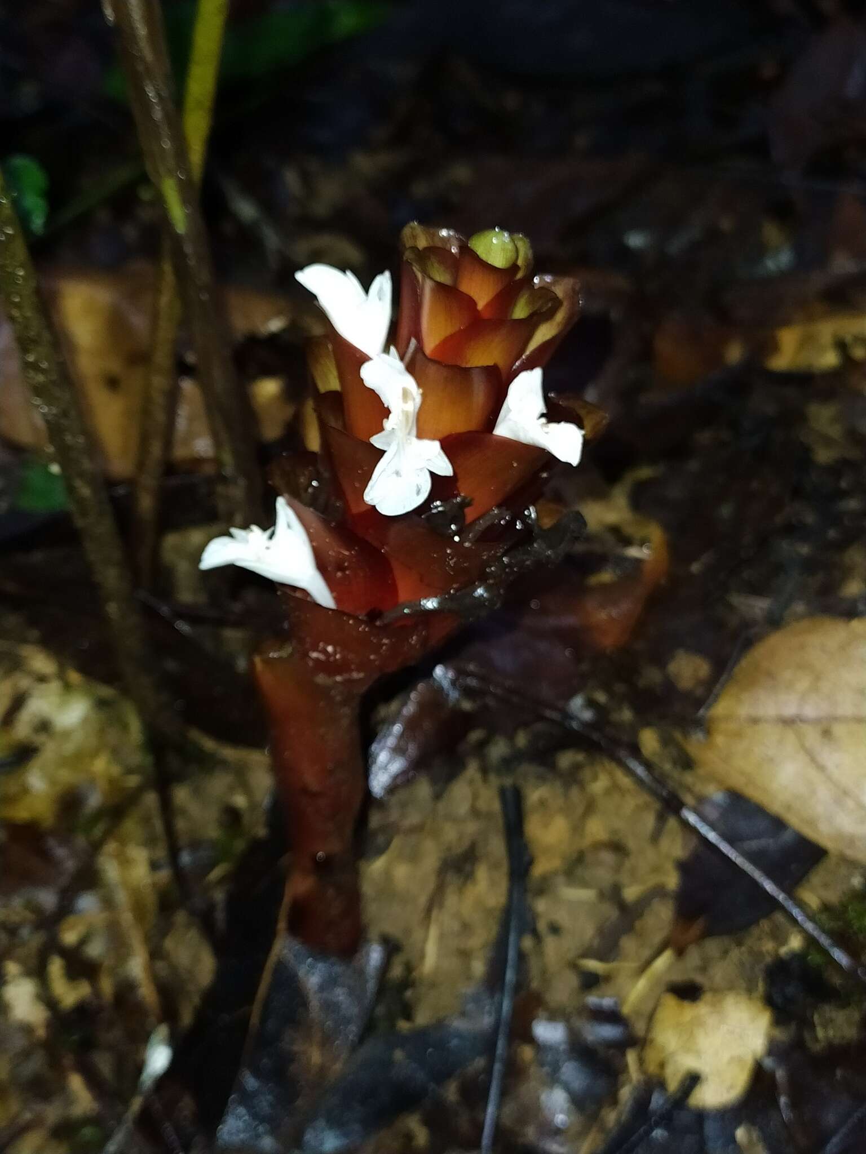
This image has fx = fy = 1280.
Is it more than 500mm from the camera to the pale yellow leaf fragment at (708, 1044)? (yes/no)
No

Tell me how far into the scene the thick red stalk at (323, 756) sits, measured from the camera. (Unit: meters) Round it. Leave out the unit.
0.27

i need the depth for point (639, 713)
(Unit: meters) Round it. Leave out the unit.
0.30

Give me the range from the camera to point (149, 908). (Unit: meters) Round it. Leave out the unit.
0.29

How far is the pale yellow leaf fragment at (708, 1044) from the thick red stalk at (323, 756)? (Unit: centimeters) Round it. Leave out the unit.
10

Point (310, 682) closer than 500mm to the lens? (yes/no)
Yes

